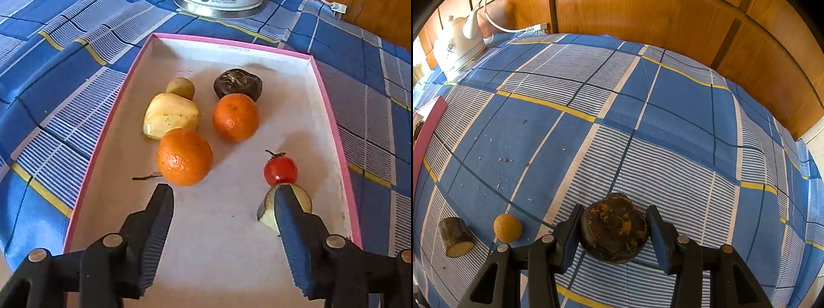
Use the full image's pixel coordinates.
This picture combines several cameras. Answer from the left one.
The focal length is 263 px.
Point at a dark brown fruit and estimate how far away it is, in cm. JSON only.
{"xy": [239, 83], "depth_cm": 24.0}
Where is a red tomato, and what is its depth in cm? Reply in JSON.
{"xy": [280, 171], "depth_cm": 18.8}
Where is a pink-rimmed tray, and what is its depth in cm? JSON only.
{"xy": [303, 108], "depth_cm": 26.2}
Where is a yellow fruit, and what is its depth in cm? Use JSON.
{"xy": [170, 115], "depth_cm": 20.4}
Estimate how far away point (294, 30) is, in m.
0.379
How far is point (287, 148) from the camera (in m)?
0.227
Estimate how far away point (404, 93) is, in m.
0.335
